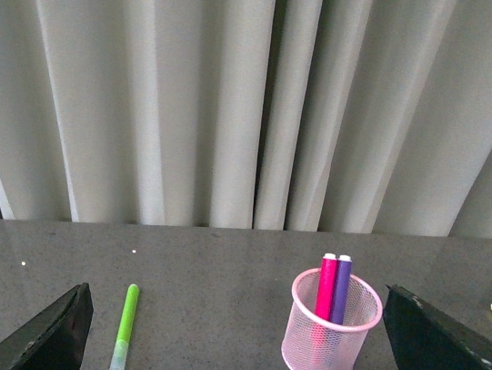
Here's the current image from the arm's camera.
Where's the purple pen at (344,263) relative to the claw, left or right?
right

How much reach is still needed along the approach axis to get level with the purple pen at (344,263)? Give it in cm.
21.5

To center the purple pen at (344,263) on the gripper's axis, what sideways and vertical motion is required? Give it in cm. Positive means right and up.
13.4, -14.7

